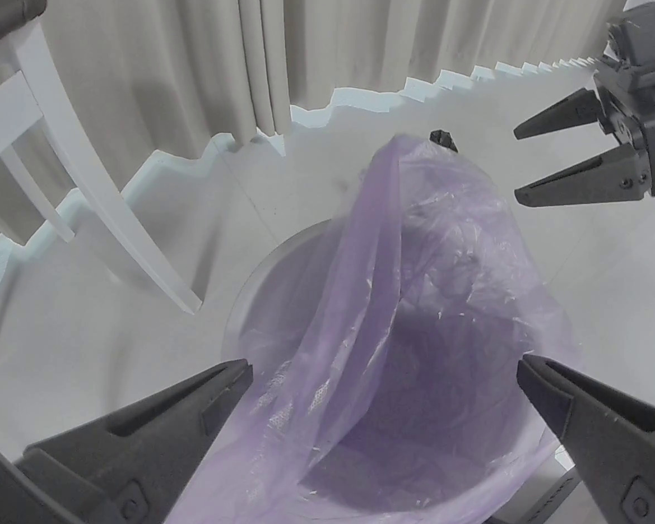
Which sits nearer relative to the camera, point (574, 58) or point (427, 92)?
point (427, 92)

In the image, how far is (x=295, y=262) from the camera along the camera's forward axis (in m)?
0.239

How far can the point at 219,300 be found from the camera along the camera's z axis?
471mm

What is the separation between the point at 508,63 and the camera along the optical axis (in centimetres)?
98.9

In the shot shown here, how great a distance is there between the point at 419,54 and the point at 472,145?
14.10 inches

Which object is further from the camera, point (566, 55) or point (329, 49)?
point (566, 55)

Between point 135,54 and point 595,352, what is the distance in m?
1.013

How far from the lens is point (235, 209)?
572 mm

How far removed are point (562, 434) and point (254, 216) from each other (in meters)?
0.560

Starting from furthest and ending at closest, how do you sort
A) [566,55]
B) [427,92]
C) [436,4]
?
[566,55]
[427,92]
[436,4]

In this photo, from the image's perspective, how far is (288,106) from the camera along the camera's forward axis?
62.5 centimetres

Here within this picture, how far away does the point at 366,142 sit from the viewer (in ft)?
2.268

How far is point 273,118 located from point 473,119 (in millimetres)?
619

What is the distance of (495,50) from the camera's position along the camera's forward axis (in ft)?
2.904

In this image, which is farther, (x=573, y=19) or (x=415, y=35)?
(x=573, y=19)

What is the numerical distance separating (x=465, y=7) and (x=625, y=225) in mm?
850

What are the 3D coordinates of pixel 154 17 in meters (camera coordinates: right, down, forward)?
(-0.312, -0.391, 0.354)

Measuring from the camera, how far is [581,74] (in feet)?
3.954

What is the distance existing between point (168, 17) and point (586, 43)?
97.26 inches

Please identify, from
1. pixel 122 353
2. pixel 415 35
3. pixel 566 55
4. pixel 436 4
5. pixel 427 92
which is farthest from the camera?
pixel 566 55

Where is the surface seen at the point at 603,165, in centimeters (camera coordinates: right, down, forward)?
(13.6, -4.5, 9.9)

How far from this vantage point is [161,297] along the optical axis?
0.471 metres

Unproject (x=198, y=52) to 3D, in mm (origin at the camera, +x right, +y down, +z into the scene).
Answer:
(-283, -413, 487)
